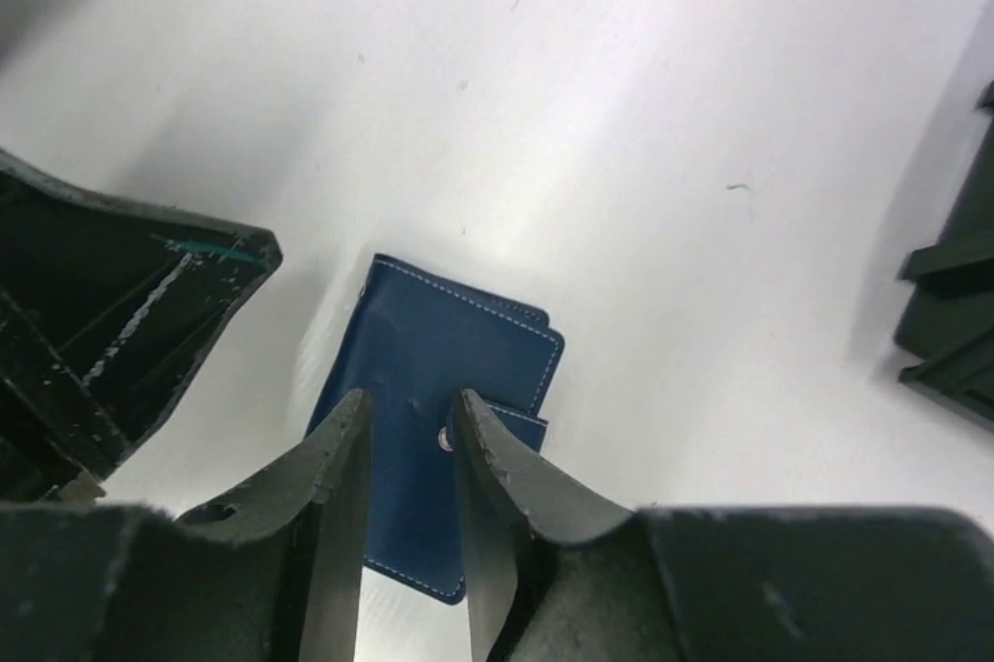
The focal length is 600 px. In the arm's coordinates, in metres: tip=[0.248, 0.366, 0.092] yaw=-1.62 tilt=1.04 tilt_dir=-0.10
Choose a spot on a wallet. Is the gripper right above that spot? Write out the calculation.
Wallet: pixel (442, 338)
Going straight down, the gripper lands at: (398, 407)
Error right in the image ≈ 0.016 m
Error up in the image ≈ 0.025 m
Image right, in the arm's axes = (cos(yaw), sin(yaw)) = (cos(-1.62), sin(-1.62)) = (-0.049, -0.999)
Image up, in the arm's axes = (-sin(yaw), cos(yaw)) = (0.999, -0.049)
Move = error right × image right + error up × image up = 0.016 × (-0.049, -0.999) + 0.025 × (0.999, -0.049) = (0.024, -0.017) m
New position = tip + move = (0.248, 0.366) + (0.024, -0.017) = (0.272, 0.349) m
Length of the move = √(0.024² + (-0.017)²) = 0.029 m
Lined up (within 0.02 m)? 0.029 ≥ 0.02, so no
